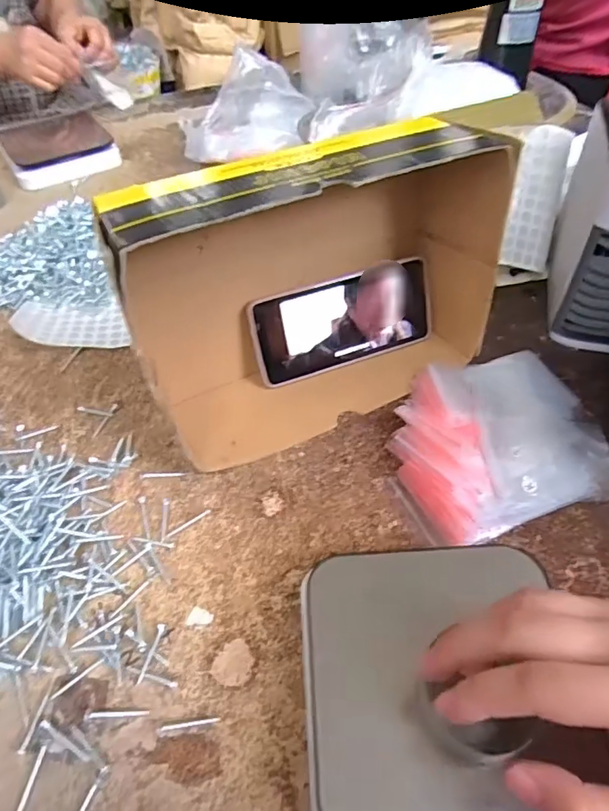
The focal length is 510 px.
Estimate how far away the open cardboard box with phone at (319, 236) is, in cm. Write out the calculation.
Edges: (111, 273), (514, 172)
Physical span parallel to the image plane ≈ 31.7 cm
Span in pixels = √((514 − 111)² + (273 − 172)²) = 415 px
Distance from the camera = focal length × physical span / span in pixels = 510 × 31.7 / 415 = 39.0 cm
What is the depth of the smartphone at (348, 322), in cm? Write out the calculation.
Edges: (254, 348), (425, 294)
Physical span parallel to the image plane ≈ 15.6 cm
Span in pixels = √((425 − 254)² + (348 − 294)²) = 179 px
Distance from the camera = focal length × physical span / span in pixels = 510 × 15.6 / 179 = 44.4 cm
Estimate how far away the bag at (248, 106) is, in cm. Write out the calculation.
Edges: (273, 61), (200, 164)
Physical span parallel to the image plane ≈ 18.4 cm
Span in pixels = √((273 − 200)² + (164 − 61)²) = 126 px
Distance from the camera = focal length × physical span / span in pixels = 510 × 18.4 / 126 = 74.5 cm
